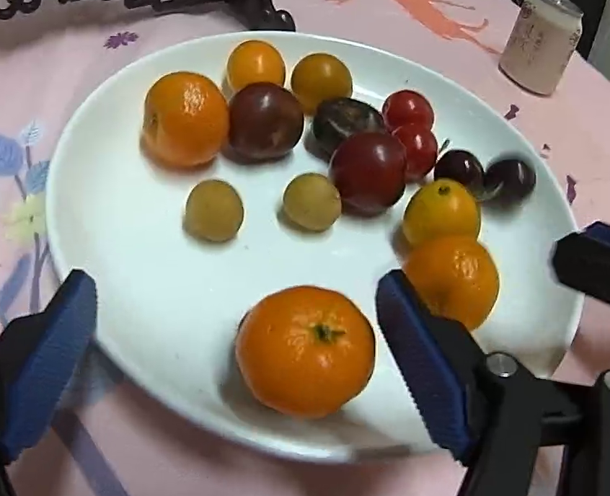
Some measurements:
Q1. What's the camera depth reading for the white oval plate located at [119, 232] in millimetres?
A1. 174 millimetres

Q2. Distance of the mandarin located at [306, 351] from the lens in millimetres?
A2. 117 millimetres

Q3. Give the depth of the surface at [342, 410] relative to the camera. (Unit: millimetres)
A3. 152 millimetres

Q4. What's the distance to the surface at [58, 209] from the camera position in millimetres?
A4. 147 millimetres

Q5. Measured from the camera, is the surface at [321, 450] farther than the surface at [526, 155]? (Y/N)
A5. N

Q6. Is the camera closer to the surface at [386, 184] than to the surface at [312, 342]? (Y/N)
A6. N

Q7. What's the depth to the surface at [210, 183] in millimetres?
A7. 179 millimetres

